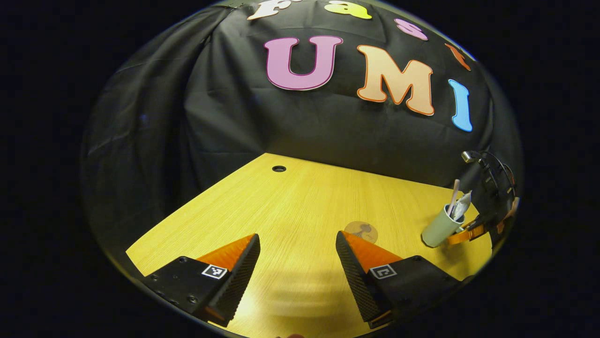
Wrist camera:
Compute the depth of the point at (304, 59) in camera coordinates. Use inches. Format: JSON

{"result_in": 15.9}

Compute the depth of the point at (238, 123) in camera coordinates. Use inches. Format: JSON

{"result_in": 22.5}

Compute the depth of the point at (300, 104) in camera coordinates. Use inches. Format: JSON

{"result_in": 19.9}

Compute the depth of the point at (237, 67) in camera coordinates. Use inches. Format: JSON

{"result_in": 17.3}

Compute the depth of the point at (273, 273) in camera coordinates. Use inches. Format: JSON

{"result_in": 7.4}

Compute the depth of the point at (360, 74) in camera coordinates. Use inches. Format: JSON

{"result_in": 15.9}

